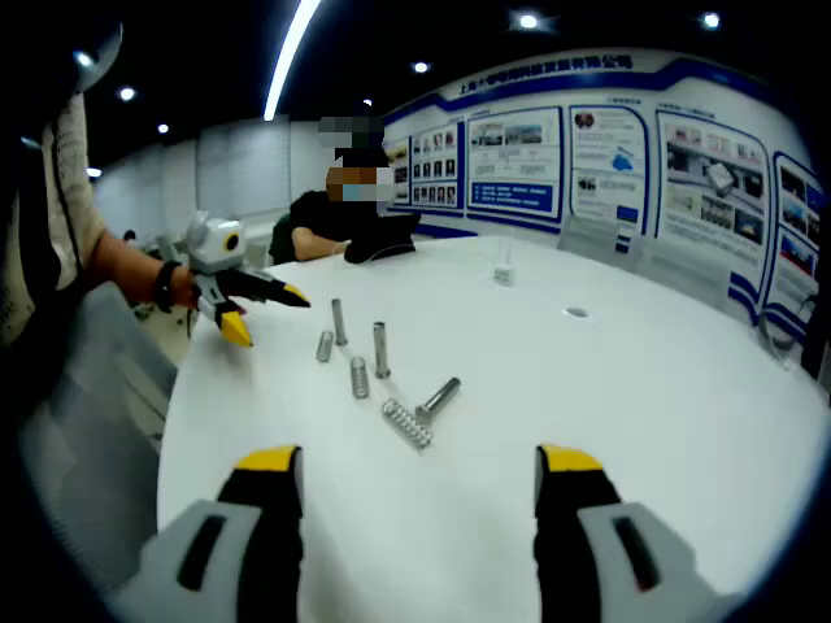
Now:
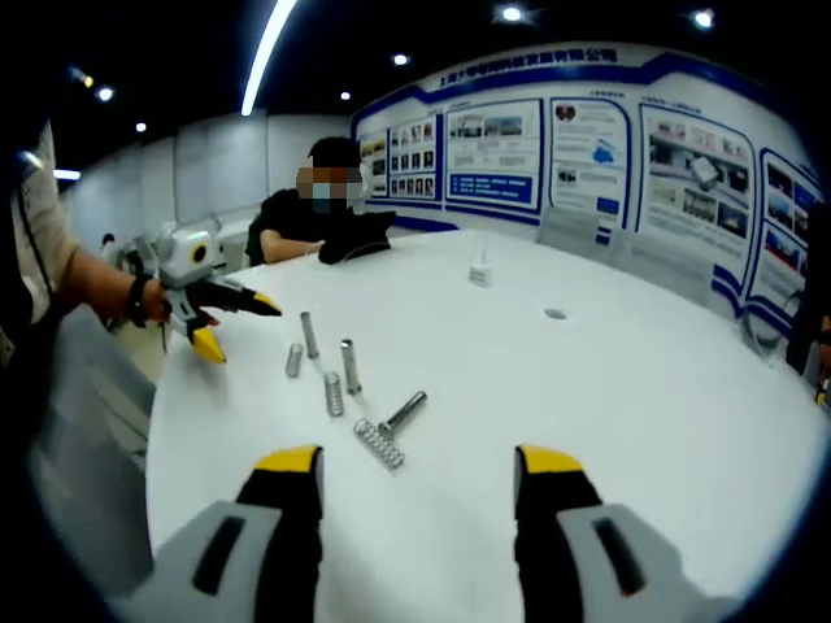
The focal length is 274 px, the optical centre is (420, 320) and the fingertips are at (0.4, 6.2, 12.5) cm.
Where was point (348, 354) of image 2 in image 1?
[380, 338]
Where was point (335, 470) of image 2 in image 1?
[360, 449]
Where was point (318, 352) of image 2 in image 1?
[347, 339]
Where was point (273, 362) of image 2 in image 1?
[302, 348]
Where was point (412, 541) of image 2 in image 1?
[436, 523]
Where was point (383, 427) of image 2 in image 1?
[420, 409]
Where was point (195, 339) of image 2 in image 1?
[223, 323]
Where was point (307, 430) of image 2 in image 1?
[331, 411]
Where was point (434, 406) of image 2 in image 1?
[466, 391]
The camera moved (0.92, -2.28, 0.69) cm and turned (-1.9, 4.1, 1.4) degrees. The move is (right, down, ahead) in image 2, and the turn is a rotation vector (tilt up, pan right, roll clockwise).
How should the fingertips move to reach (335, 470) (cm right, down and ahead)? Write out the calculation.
Match in image 1: (360, 449)
Lens distortion: too large to triangulate
Depth by eye ≈ 18.1 cm
Right of the camera ≈ -6.5 cm
Down from the camera ≈ 11.6 cm
Offset = (right, down, depth) − fingertips = (-6.5, 11.6, 18.1) − (0.4, 6.2, 12.5) = (-6.9, 5.4, 5.6) cm
Between the fingers? no
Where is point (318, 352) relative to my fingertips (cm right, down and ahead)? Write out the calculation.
Match in image 1: (347, 339)
Lens distortion: small
Corrected for the turn = (347, 339) rotated by (1.9, -4.1, -1.4) degrees = (326, 332)
Parallax in y = 332 − 352 = -20 px
Pixels from centre = 332 − 320 = 12 px
Depth = (focal length × move down − pixels from centre × move ahead) / parallax = (274 × (-2.28) − 12 × 0.69) / (-20) = (-624.72 − 8.28) / (-20) = -633 / (-20) = 31.6 cm
Right of the camera ≈ -12.4 cm
Down from the camera ≈ 3.9 cm
Offset = (right, down, depth) − fingertips = (-12.4, 3.9, 31.6) − (0.4, 6.2, 12.5) = (-12.8, -2.3, 19.1) cm
Between the fingers? no
